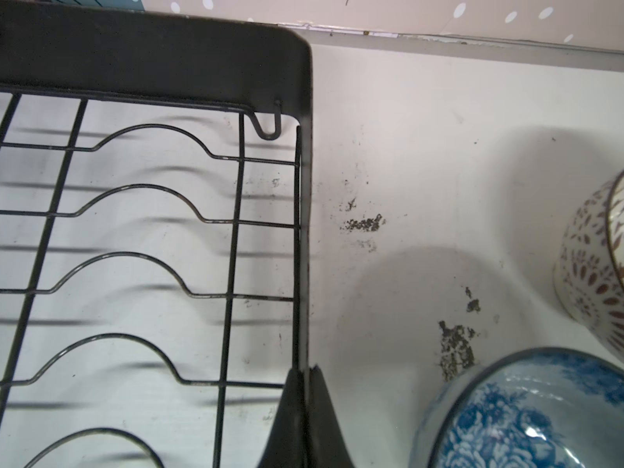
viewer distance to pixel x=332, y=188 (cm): 17.5
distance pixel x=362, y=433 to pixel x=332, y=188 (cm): 13.2
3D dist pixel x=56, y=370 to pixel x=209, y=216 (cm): 10.0
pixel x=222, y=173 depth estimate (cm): 16.1
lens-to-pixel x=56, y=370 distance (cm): 12.5
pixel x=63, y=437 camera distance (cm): 12.0
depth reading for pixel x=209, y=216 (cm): 15.3
